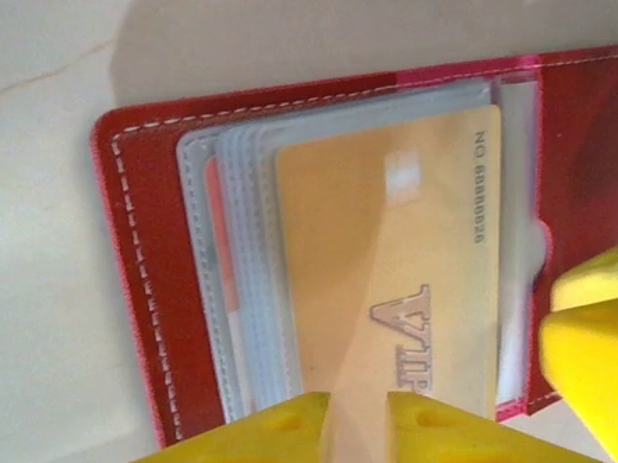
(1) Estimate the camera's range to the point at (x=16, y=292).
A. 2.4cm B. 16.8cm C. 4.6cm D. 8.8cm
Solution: D
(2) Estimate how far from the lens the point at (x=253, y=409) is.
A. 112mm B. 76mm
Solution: A
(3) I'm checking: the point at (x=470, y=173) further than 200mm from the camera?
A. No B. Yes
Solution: A
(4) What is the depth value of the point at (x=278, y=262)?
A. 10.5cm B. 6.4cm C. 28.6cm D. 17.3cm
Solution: A
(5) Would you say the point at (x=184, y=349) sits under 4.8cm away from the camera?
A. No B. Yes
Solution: A
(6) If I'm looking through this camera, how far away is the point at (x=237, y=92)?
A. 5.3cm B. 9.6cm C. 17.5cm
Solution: B
